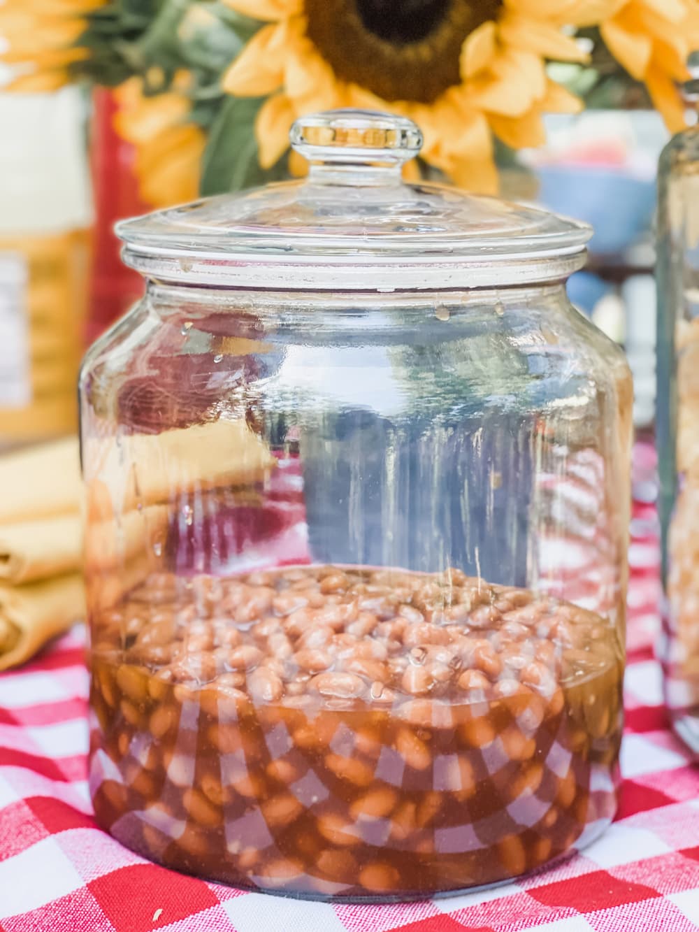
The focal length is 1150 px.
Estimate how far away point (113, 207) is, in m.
1.056
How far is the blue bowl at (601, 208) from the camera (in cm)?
102.2
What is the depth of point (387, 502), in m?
0.478
